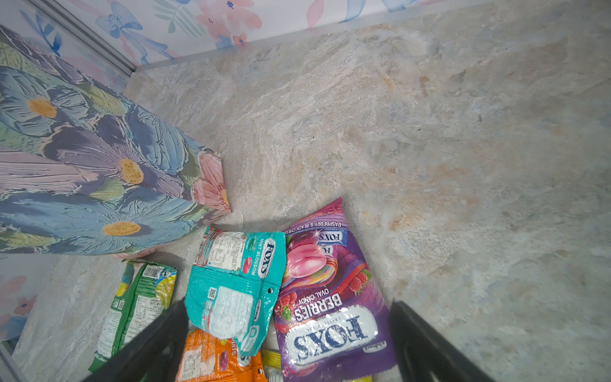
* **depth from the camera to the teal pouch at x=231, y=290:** 10 inches
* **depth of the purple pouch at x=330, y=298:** 9 inches
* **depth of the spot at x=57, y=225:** 8 inches
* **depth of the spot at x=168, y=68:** 22 inches
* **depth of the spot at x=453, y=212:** 9 inches
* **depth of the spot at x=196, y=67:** 20 inches
